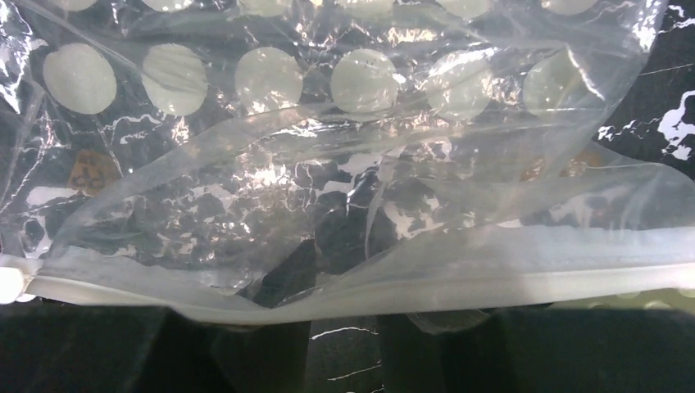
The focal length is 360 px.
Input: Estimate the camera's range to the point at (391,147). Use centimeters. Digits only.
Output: 16.1
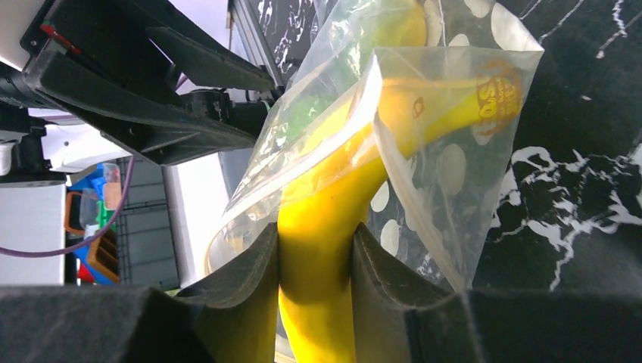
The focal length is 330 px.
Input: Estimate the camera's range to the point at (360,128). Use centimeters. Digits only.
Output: 11.2
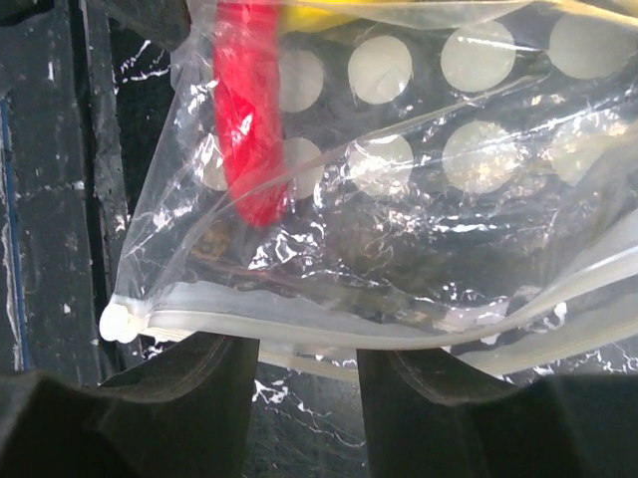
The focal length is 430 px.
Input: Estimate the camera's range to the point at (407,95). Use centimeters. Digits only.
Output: 19.1
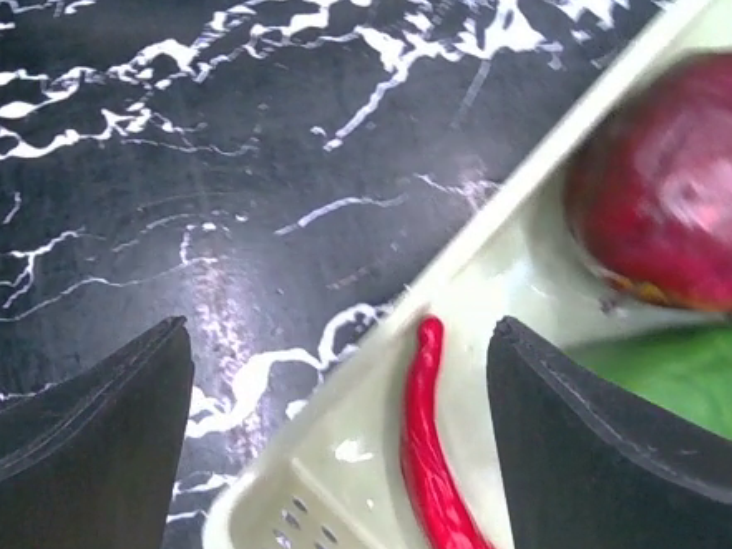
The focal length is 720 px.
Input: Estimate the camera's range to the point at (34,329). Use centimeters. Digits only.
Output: 28.9
